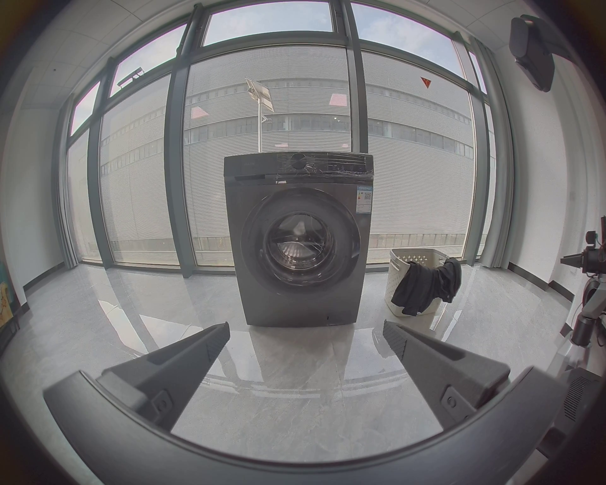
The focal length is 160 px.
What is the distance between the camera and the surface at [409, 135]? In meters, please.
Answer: 1.080 m
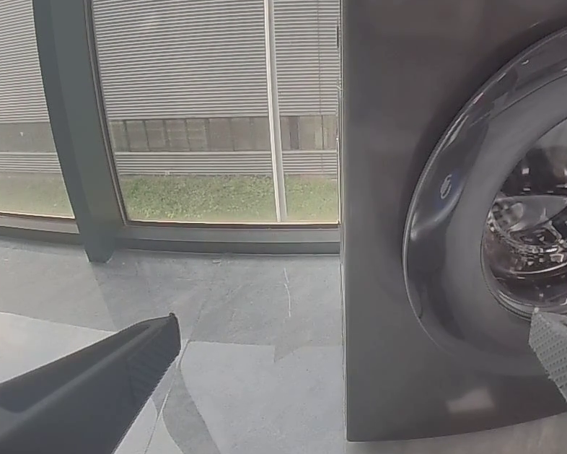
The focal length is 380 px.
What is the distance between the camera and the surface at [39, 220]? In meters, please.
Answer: 1.319 m
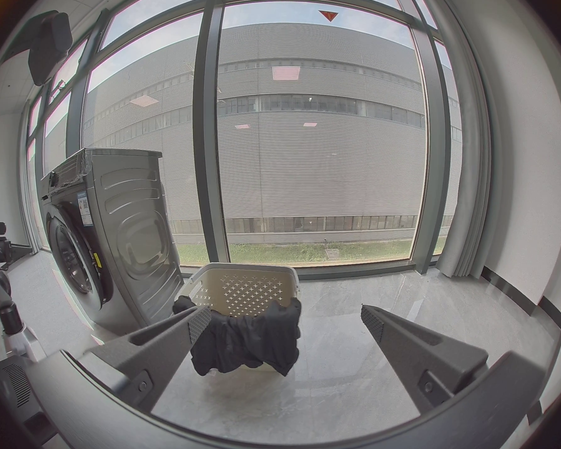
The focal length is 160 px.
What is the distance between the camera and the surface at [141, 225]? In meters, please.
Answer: 0.535 m
